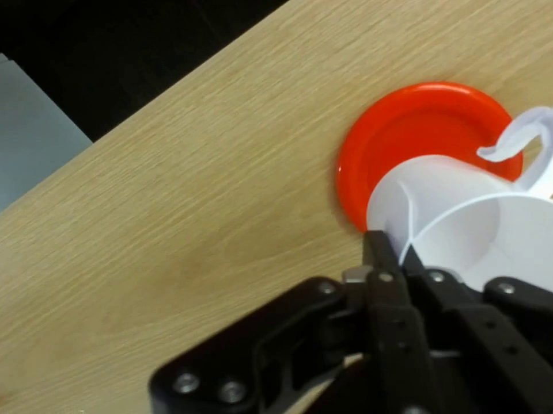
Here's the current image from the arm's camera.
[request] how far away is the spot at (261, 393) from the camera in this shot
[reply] 3.5 inches.
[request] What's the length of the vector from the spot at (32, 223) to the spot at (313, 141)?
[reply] 10.2 inches.
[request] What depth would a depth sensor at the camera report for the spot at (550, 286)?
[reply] 6.6 inches.
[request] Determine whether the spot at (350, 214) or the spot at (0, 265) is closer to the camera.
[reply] The spot at (350, 214).
